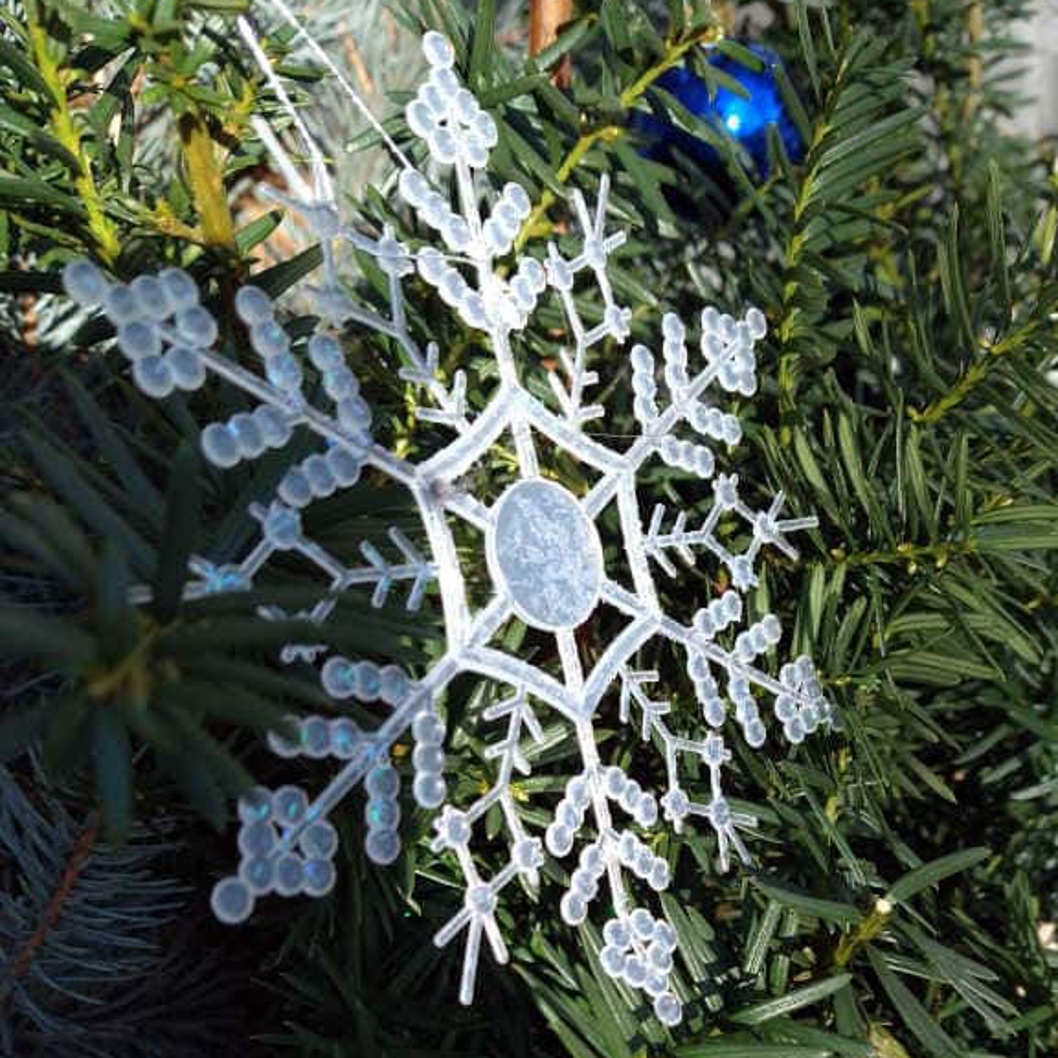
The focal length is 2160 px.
(1) Tell me the distance from the viewpoint to the snowflake center circle.
A. 203 centimeters B. 42 centimeters C. 93 centimeters
Solution: B.
(2) How far does the spot at <146, 1033> lie from the point of view of this shot?
A. 79 centimeters B. 129 centimeters C. 30 centimeters D. 49 centimeters
Solution: D.
(3) Straight-line distance, the spot at <961, 572> to the snowflake center circle near <546, 553>?
A. 18 centimeters B. 5 centimeters C. 9 centimeters D. 3 centimeters
Solution: C.
(4) From this vantage point, how far off is the spot at <961, 572>?
A. 46 centimeters B. 13 centimeters C. 30 centimeters D. 19 centimeters
Solution: A.
(5) From the camera, how far is the spot at <965, 597>?
A. 24 centimeters B. 46 centimeters C. 90 centimeters
Solution: B.
(6) Give me the range from the camera to the spot at <65, 844>.
A. 6 centimeters B. 23 centimeters C. 11 centimeters D. 45 centimeters
Solution: D.
(7) how far is the spot at <965, 597> from the spot at <65, 844> in real life
A. 20 centimeters B. 31 centimeters
Solution: A.
